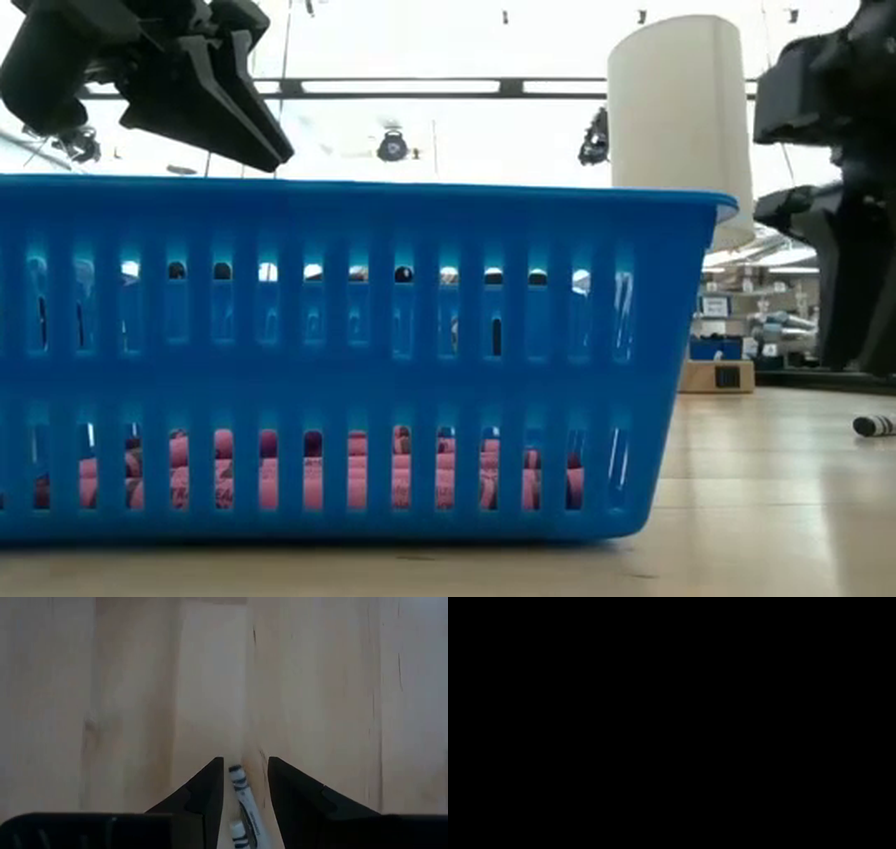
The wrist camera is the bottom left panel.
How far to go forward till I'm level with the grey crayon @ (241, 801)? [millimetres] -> 11 mm
